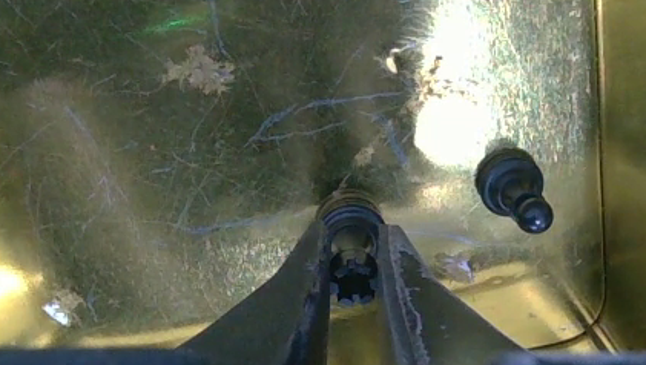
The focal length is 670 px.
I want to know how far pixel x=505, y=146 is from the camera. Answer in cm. ~16.0 cm
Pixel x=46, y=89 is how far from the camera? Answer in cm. ~15.2 cm
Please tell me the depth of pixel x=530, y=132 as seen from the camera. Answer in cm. ~15.9 cm
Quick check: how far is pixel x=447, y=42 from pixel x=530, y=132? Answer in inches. ~1.2 in
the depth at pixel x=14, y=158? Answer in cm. ~15.7 cm
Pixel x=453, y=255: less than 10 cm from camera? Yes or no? no
